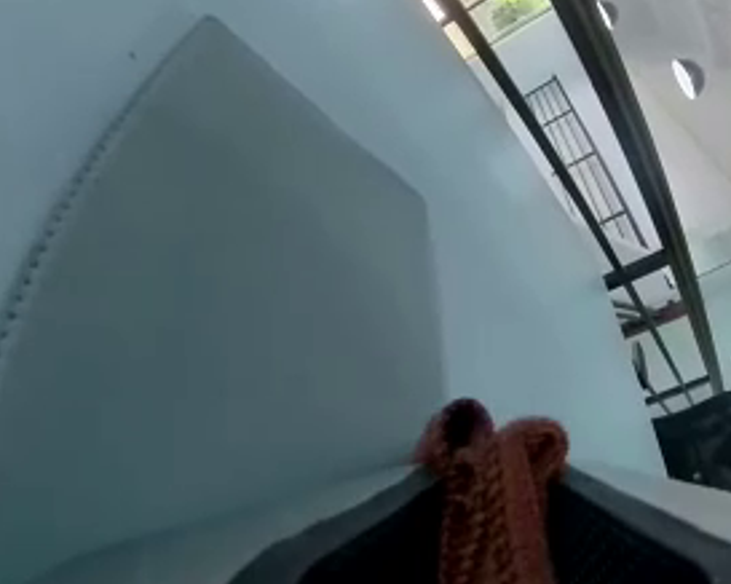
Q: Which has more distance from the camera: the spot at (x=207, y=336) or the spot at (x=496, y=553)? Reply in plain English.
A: The more distant is the spot at (x=207, y=336).
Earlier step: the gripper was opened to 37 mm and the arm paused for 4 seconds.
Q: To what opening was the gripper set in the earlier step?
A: 37 mm
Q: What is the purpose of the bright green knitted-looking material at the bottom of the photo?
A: The knitted-looking material at the bottom is reddish-orange rather than bright green, and its purpose is not evident.
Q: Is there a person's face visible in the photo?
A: No, no person's face is visible in the photo.
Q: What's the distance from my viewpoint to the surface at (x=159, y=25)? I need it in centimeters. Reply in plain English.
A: Approximately 14.0 centimetres.
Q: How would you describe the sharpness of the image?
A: The image is rather soft and blurry, with little fine detail.
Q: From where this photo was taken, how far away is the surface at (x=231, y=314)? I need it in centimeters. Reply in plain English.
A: The camera is 11.9 centimetres from the surface at (x=231, y=314).
